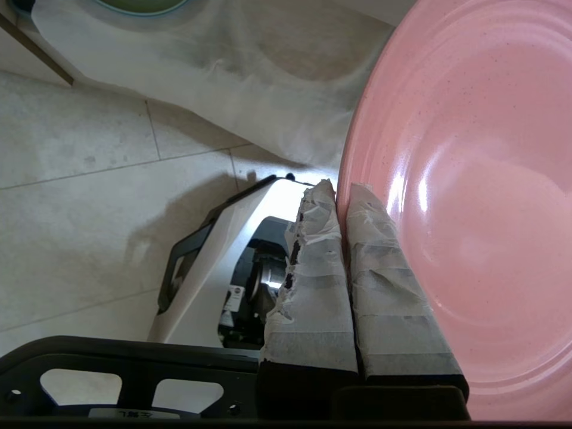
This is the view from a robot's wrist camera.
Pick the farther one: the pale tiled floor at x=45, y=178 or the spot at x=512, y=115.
the pale tiled floor at x=45, y=178
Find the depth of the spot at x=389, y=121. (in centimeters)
roughly 14.0 centimetres
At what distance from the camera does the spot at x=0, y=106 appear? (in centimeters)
roughly 92.8 centimetres
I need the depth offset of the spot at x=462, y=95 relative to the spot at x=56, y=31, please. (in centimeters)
roughly -38.8 centimetres
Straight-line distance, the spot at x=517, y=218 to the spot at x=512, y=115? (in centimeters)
roughly 4.5 centimetres
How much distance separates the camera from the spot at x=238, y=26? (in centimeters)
roughly 58.0 centimetres
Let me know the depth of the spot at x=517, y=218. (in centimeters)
roughly 16.9 centimetres
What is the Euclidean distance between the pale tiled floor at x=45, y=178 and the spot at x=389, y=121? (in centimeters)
roughly 103.3 centimetres
